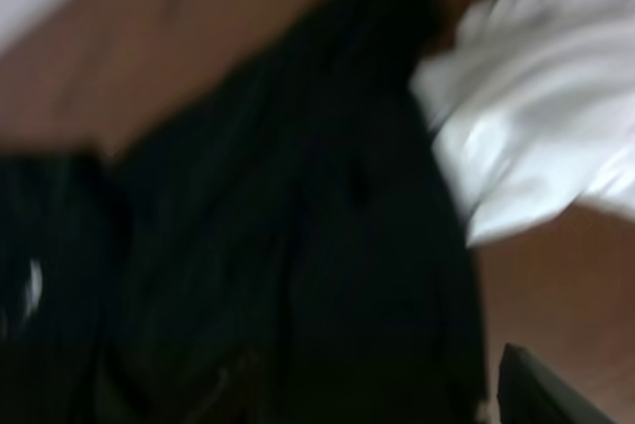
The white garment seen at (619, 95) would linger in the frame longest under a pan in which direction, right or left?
right
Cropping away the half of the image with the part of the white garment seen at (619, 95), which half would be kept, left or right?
left
